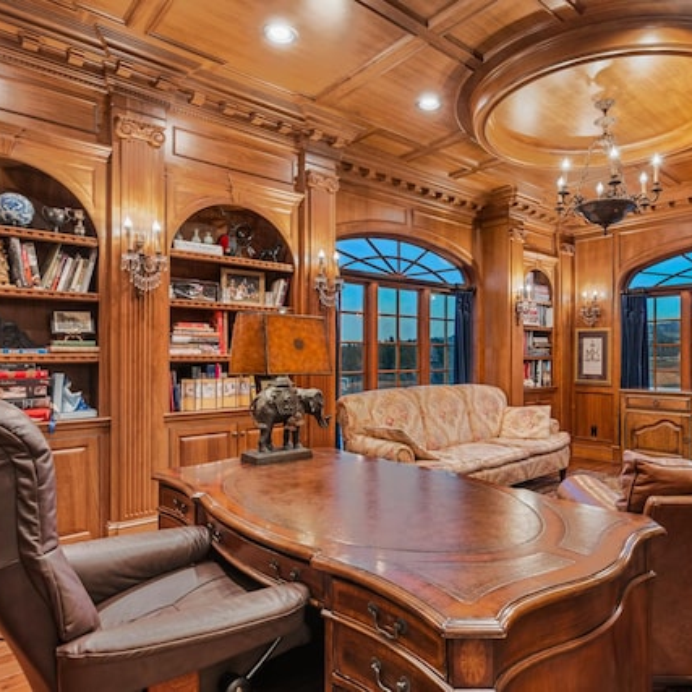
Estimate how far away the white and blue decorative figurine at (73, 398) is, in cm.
318.4
